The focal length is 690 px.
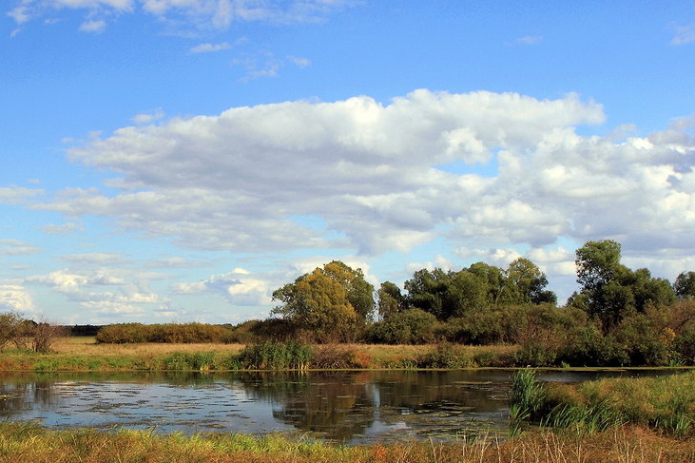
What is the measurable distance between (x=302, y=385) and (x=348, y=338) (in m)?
23.2

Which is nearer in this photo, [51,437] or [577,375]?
[51,437]

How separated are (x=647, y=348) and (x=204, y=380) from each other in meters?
26.0

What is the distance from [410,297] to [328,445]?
6046 centimetres

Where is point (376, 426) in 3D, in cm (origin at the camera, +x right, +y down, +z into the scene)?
(78, 537, 1895)

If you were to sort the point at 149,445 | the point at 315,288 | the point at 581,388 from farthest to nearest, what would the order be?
the point at 315,288 > the point at 581,388 > the point at 149,445

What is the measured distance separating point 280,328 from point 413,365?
58.9 ft

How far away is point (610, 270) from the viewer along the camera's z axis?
2719 inches

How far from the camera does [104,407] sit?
23.1m

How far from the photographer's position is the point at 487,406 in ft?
77.0

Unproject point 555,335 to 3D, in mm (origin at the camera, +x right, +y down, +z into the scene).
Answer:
(13417, 6753, 45095)

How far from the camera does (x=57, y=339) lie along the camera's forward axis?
1767 inches

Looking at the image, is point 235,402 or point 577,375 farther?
point 577,375

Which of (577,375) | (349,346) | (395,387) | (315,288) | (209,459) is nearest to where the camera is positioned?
(209,459)

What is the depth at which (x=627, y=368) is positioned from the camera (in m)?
40.7

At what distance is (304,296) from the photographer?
55190mm

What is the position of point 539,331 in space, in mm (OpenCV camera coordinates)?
(13348, 7019, 48620)

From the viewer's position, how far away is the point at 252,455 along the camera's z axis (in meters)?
9.59

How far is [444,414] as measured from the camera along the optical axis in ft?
69.5

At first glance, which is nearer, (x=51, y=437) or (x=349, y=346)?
(x=51, y=437)

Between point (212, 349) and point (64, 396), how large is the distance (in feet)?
72.0

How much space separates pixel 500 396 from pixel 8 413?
1731cm

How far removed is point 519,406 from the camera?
20127mm
